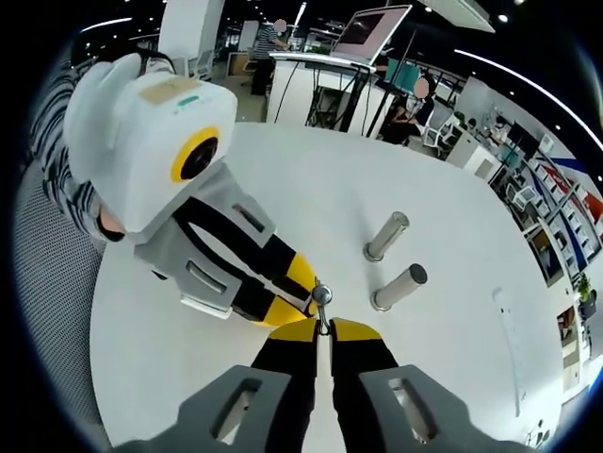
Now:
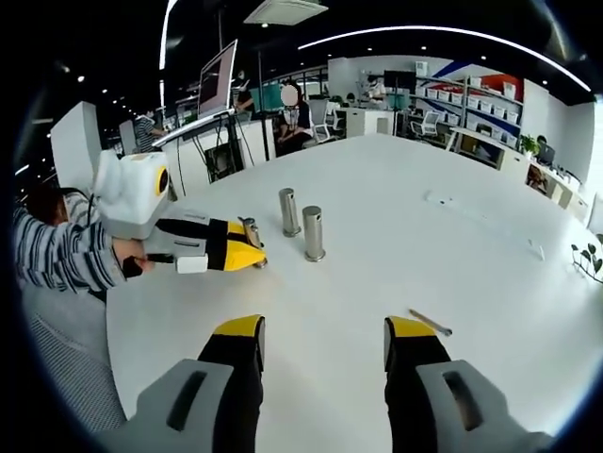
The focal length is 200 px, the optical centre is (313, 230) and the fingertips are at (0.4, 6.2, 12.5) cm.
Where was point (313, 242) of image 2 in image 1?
[392, 295]
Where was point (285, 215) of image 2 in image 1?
[381, 237]
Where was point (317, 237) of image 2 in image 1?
[400, 295]
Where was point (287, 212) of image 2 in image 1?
[385, 237]
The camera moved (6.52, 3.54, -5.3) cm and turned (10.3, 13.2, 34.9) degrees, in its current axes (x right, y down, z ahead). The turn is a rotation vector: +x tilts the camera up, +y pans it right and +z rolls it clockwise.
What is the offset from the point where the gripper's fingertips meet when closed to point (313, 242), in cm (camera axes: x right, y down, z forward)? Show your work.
In image 1: (392, 295)
Lens distortion: too large to triangulate
Depth ≈ 22.1 cm
Right of the camera ≈ -0.1 cm
Down from the camera ≈ 1.2 cm
From the fingertips = (right, down, depth) - fingertips = (-0.1, 1.2, 22.1) - (0.4, 6.2, 12.5) = (-0.5, -5.0, 9.6) cm
Is that point where the fingertips would close? no
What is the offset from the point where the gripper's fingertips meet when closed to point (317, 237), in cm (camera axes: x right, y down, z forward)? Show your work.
In image 1: (400, 295)
Lens distortion: too large to triangulate
Depth ≈ 21.7 cm
Right of the camera = (x - centre x) · depth / focal length = (317 - 313) · 21.7 / 200 = 0.4 cm
Down from the camera = (y - centre y) · depth / focal length = (237 - 230) · 21.7 / 200 = 0.8 cm
From the fingertips = (right, down, depth) - fingertips = (0.4, 0.8, 21.7) - (0.4, 6.2, 12.5) = (0.0, -5.4, 9.2) cm
Is that point where the fingertips would close? no
